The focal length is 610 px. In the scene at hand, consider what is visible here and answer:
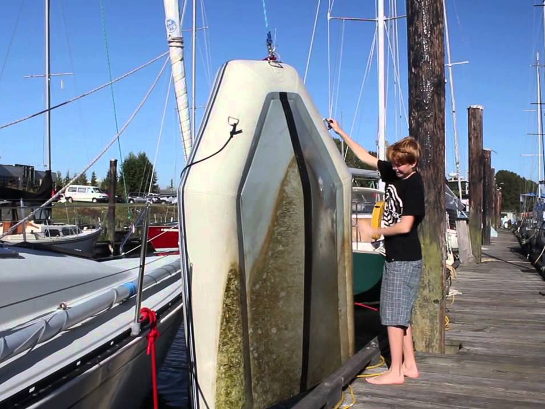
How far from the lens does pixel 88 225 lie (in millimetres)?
15260

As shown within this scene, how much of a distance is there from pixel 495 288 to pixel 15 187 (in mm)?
9921

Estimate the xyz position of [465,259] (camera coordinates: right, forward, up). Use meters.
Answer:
(4.40, 13.76, -1.26)

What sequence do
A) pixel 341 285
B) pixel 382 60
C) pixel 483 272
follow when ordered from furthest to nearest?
pixel 382 60 > pixel 483 272 > pixel 341 285

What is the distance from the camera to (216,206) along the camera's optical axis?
12.2ft

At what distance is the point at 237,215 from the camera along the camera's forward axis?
3885mm

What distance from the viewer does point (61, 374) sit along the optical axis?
385 cm

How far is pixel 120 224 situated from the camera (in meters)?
23.4

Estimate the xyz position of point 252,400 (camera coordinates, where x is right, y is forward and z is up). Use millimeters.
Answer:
(-129, 3995, -1290)

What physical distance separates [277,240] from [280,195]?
12.4 inches

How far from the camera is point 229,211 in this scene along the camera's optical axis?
149 inches

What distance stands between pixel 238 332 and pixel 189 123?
326 centimetres

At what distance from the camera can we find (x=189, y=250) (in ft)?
12.1

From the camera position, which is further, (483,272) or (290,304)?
(483,272)

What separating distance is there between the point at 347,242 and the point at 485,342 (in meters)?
1.96

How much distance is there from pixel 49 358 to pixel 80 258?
2318mm

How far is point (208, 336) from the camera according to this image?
3.76 m

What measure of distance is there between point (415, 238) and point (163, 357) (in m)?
3.63

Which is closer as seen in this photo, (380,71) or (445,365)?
(445,365)

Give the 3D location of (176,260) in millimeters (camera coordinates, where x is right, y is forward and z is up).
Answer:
(-1221, 7752, -714)

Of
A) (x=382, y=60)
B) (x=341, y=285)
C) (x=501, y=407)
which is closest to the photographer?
(x=501, y=407)

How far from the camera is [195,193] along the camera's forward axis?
3708 millimetres

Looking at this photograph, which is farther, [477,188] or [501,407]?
[477,188]
